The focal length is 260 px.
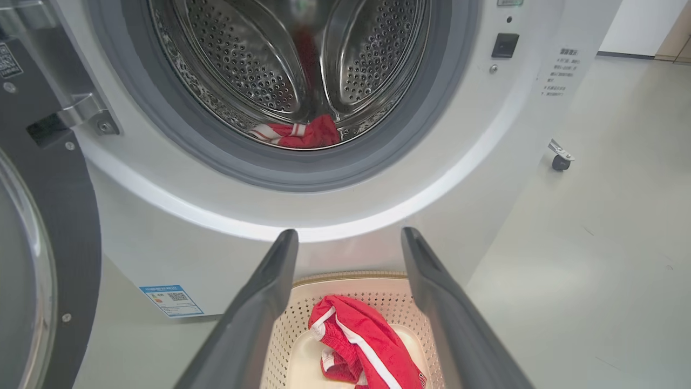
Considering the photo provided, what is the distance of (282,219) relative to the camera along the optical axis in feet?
1.16

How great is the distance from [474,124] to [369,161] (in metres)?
0.12

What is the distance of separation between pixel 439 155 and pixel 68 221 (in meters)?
0.36

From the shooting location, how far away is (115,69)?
224mm

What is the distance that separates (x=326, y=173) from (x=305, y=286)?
177mm

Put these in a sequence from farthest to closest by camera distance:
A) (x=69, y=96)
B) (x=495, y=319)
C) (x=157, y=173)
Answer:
(x=495, y=319) → (x=157, y=173) → (x=69, y=96)

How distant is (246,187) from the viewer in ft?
1.06

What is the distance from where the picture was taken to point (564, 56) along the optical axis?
0.24 meters

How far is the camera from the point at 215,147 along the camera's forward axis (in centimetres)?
29.2

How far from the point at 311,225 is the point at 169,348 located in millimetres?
296

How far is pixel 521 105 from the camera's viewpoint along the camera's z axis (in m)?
0.27

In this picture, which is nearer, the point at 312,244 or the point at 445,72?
the point at 445,72

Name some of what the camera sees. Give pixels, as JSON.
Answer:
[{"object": "drum", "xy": [372, 59]}, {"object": "clothes", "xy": [307, 135]}]

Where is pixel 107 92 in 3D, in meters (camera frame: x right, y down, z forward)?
(-0.223, -0.106, 0.234)

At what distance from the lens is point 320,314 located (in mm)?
386

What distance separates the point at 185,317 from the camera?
16.86 inches

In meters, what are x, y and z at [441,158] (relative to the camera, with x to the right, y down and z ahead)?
(0.116, -0.059, 0.320)

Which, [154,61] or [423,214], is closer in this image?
[154,61]
